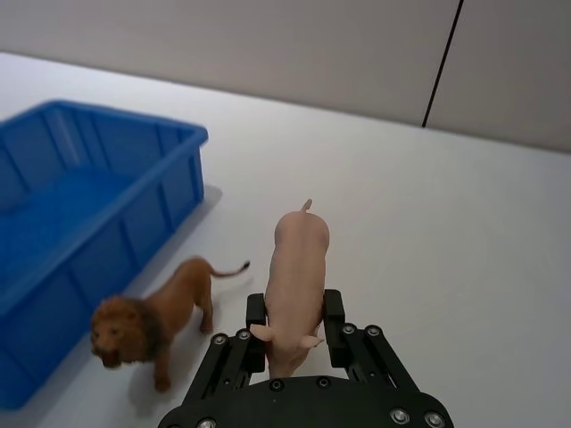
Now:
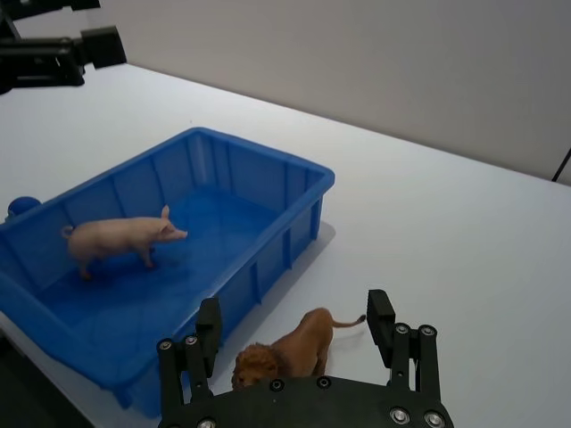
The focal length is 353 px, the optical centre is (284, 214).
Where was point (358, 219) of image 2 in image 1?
[244, 179]
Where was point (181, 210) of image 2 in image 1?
[50, 194]
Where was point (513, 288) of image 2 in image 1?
[388, 219]
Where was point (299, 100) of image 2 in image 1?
[182, 74]
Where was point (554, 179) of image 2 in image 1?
[423, 125]
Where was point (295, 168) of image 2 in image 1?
[167, 131]
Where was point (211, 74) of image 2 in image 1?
[82, 55]
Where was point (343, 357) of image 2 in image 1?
[231, 308]
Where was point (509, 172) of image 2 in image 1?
[384, 123]
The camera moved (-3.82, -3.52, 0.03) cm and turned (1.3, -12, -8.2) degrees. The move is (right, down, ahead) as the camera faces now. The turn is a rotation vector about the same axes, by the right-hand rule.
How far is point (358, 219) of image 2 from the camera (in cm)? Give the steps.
In image 1: (244, 179)
Lens distortion: small
Without the rotation = (244, 179) rotated by (-1.3, 12, 8.2) degrees = (323, 187)
Shift in x = 323 - 358 = -35 px
Pixels from centre = 323 - 284 = 39 px
Depth = (focal length × move right - pixels from centre × move ahead) / shift = (353 × (-3.82) - 39 × 0.03) / (-35) = (-1348.46 - 1.17) / (-35) = -1349.63 / (-35) = 38.6 cm
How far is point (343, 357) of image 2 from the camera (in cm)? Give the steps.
In image 1: (231, 308)
Lens distortion: small
Without the rotation = (231, 308) rotated by (-1.3, 12, 8.2) degrees = (292, 312)
Shift in x = 292 - 343 = -51 px
Pixels from centre = 292 - 284 = 8 px
Depth = (focal length × move right - pixels from centre × move ahead) / shift = (353 × (-3.82) - 8 × 0.03) / (-51) = (-1348.46 - 0.24) / (-51) = -1348.7 / (-51) = 26.4 cm
